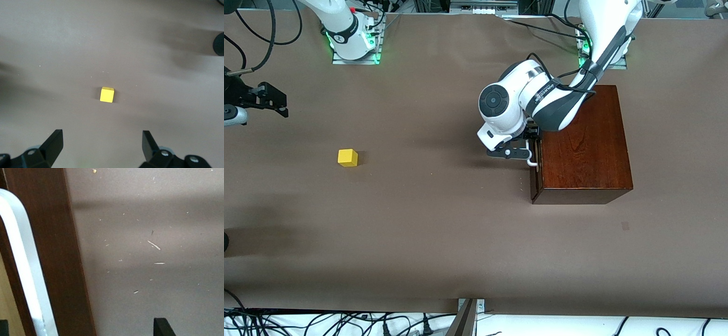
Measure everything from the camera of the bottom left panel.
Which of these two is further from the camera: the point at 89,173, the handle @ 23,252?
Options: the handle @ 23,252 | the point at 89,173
the point at 89,173

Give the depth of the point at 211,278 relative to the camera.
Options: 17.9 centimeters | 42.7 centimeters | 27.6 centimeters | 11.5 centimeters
27.6 centimeters

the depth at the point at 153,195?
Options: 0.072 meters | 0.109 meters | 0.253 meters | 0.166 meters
0.253 meters

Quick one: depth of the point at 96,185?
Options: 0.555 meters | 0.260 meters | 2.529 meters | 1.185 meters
0.260 meters

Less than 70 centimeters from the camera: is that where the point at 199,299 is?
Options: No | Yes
Yes

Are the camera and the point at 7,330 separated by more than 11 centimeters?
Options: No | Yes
Yes

